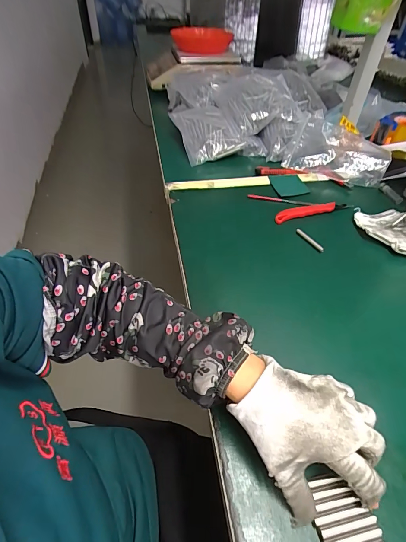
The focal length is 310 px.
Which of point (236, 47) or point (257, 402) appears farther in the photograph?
point (236, 47)

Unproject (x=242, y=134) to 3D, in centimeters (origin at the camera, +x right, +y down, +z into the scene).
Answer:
(9.1, -31.2, 72.1)

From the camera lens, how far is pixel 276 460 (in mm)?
250

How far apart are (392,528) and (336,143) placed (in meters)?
0.682

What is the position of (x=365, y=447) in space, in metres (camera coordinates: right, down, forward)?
(0.130, 0.142, 0.253)

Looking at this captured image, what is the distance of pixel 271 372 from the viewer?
10.93 inches

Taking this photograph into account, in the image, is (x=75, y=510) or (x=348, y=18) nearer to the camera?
(x=75, y=510)

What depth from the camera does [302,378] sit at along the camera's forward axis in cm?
29.4

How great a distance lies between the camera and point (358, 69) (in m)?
0.681

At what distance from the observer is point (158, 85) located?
109.0cm

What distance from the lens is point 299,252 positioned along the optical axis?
0.589 m

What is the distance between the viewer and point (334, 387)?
0.283 m

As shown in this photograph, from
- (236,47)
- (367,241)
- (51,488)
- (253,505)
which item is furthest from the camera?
(236,47)

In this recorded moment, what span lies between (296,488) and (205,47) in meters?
1.240

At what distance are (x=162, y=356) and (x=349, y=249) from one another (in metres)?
0.399

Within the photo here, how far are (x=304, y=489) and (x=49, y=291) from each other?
0.261m

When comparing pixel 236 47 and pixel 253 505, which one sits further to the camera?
pixel 236 47

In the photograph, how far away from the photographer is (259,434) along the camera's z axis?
0.257 m

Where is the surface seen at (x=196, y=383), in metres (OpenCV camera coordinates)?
(-0.005, 0.097, 0.271)

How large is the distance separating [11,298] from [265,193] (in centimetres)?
50.0

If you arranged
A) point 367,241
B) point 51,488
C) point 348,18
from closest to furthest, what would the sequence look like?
point 51,488 < point 367,241 < point 348,18

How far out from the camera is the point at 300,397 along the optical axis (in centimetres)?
26.5

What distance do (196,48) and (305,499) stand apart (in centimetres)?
126.2
